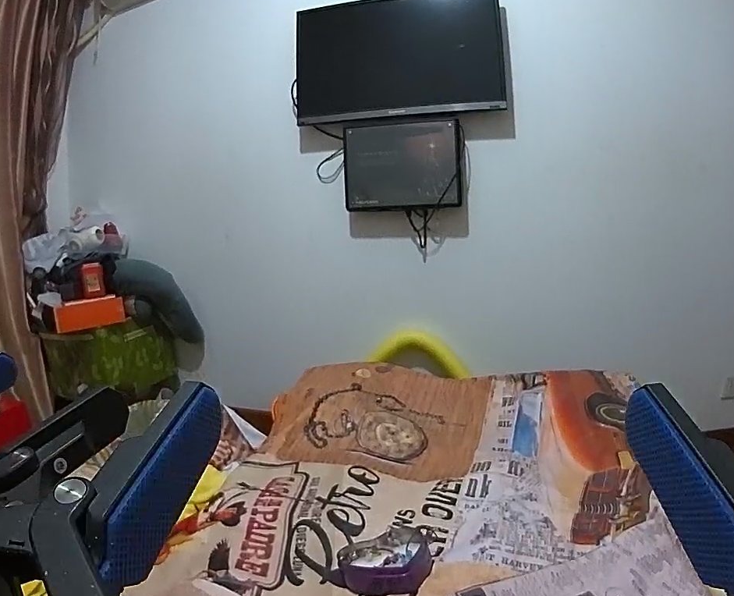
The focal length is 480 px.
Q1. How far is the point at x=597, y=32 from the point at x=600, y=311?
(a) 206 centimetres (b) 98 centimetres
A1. b

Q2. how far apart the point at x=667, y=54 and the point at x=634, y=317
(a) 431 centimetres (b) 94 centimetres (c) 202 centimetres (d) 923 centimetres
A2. b

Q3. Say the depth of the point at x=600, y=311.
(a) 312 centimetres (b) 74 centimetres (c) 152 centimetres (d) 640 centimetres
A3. c

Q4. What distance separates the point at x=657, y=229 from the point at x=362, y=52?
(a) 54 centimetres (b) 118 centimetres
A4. b

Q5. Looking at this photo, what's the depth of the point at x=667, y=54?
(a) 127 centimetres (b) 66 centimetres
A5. a

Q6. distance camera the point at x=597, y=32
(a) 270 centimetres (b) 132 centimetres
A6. b

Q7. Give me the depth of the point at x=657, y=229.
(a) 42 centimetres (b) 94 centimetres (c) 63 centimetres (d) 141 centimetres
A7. d

